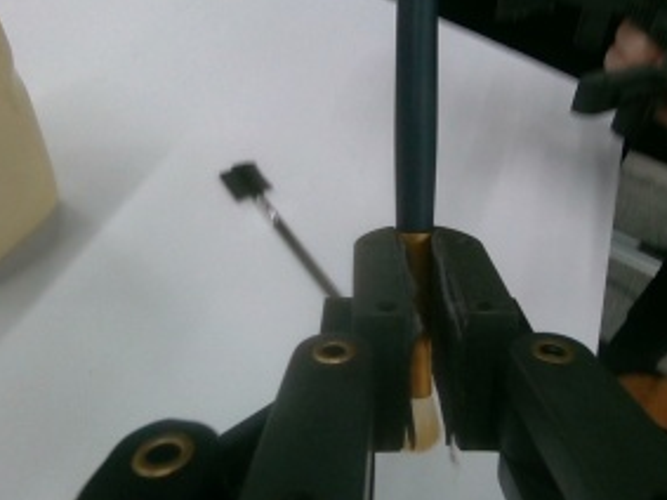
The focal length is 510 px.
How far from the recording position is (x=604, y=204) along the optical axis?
14.79 inches

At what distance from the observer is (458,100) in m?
0.411

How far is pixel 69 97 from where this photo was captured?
32.8 cm

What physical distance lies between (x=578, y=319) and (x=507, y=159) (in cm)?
13.6

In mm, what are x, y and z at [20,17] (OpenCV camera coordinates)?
(-215, -160, 360)

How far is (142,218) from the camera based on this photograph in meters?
0.289

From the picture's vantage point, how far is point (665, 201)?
143.5 cm

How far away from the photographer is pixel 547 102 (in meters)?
0.436

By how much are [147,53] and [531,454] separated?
37.9cm

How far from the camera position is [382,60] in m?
0.421

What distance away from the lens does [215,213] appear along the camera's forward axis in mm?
301

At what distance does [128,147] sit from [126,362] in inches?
5.41

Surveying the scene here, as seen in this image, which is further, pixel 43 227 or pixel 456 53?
pixel 456 53

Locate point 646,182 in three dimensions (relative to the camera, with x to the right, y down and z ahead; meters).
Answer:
(0.943, -0.202, 1.469)

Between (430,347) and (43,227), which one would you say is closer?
(430,347)

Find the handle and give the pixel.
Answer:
(415, 97)

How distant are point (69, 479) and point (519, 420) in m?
0.207
